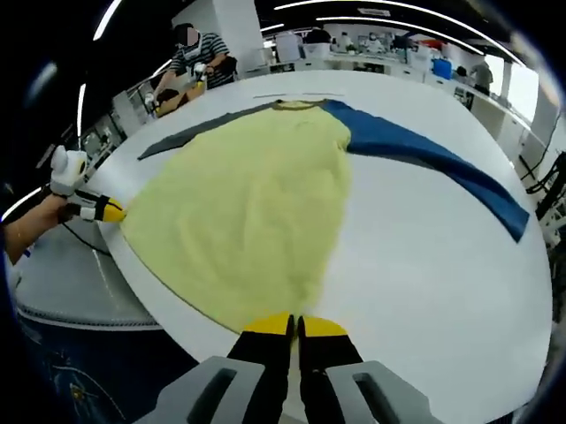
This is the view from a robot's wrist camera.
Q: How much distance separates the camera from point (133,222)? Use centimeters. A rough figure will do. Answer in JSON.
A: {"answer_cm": 22}
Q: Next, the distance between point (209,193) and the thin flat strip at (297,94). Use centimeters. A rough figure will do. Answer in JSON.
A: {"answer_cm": 42}
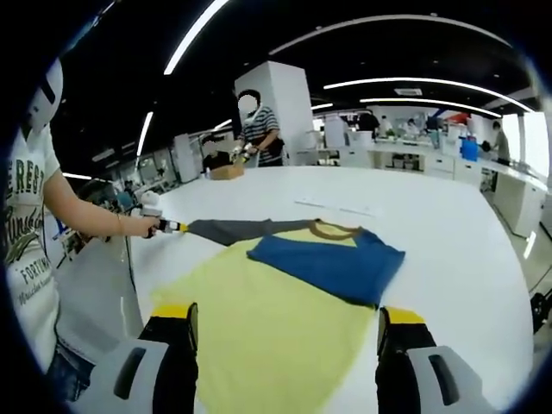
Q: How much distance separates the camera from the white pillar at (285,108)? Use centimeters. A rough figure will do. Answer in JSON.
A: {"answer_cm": 257}
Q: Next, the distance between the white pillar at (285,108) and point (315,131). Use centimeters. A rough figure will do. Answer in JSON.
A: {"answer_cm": 68}
